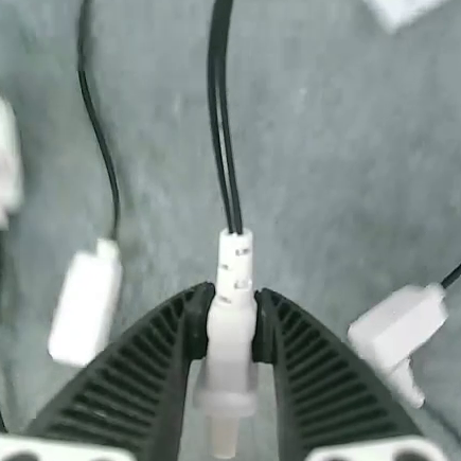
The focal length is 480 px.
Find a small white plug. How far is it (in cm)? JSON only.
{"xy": [88, 302], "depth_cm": 22.5}
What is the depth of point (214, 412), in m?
0.113
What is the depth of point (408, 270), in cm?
29.8
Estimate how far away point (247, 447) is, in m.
0.267
